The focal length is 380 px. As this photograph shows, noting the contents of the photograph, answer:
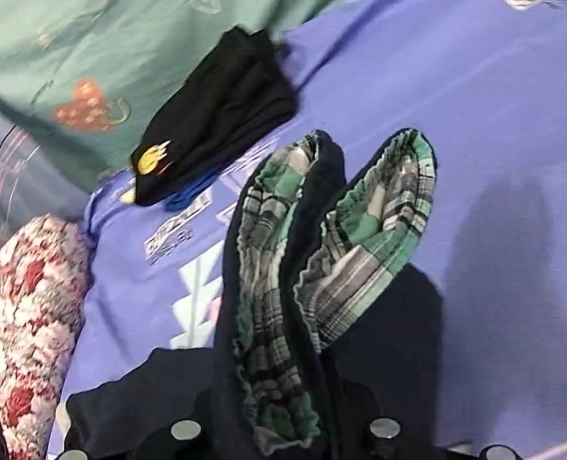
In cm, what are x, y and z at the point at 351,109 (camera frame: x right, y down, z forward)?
(7.2, -13.0, 39.3)

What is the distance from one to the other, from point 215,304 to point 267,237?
310 millimetres

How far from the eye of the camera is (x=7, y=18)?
493 millimetres

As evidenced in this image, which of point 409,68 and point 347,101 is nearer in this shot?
point 409,68

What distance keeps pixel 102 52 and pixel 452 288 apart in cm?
66.5

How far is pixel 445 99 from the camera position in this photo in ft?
1.03

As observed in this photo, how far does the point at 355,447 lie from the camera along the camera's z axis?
2.67 inches

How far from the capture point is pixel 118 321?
554mm

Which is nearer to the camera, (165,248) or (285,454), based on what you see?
(285,454)

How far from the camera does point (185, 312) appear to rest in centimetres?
43.7

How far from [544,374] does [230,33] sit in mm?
523

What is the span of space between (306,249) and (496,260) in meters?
0.17

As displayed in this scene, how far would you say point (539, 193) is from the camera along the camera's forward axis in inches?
8.33

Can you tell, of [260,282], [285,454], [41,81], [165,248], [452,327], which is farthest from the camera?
[41,81]

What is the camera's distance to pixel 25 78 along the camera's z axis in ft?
1.94

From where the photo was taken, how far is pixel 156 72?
0.62 m

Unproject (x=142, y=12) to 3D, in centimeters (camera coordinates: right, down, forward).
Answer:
(-23.3, -36.9, 53.4)

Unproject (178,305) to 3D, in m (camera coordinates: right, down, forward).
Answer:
(-0.130, 0.092, 0.453)

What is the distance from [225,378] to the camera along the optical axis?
8.1cm

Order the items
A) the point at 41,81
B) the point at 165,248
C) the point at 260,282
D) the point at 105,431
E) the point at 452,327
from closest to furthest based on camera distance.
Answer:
1. the point at 260,282
2. the point at 452,327
3. the point at 105,431
4. the point at 165,248
5. the point at 41,81

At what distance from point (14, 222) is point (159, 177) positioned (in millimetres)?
654

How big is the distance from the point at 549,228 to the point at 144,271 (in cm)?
53.1

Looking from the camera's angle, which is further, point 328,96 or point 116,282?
point 116,282
